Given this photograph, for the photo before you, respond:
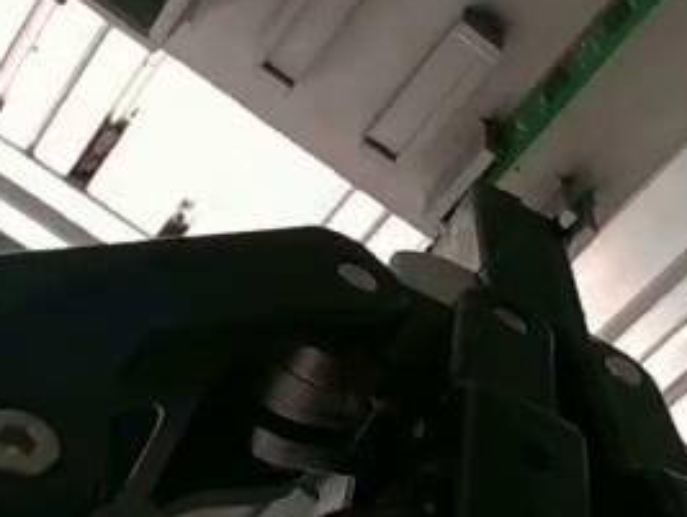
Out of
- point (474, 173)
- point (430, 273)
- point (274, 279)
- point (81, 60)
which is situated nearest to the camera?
point (274, 279)

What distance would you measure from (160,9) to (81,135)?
0.079 metres

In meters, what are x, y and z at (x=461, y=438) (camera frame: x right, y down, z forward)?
(0.011, 0.017, 0.093)

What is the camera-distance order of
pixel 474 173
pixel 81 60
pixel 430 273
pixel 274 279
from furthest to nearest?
pixel 81 60 → pixel 474 173 → pixel 430 273 → pixel 274 279

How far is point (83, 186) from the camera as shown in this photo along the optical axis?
400mm

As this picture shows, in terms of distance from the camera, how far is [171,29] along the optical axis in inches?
12.47

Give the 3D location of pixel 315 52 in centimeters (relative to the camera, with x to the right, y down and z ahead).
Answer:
(-0.9, -6.8, 34.4)

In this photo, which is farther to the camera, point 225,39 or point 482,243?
point 225,39

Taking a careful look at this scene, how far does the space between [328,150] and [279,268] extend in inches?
10.18

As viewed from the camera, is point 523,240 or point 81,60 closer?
point 523,240

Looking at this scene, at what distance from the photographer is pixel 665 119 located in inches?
13.72

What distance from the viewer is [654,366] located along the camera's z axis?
40.5 cm

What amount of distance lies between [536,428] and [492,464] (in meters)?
0.010

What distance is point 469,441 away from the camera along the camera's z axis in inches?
3.62

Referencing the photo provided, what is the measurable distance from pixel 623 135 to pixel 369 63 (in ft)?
0.302

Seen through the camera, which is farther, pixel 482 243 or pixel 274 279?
pixel 482 243

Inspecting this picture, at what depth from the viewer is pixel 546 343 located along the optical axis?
0.125 m

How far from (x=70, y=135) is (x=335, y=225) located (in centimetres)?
10.3

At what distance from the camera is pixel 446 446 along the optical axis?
3.76 inches

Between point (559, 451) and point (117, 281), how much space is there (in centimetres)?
4.6

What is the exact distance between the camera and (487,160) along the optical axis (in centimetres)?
33.8

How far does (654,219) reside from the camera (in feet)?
1.226

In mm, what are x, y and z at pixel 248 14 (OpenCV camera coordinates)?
(-31, -81, 349)
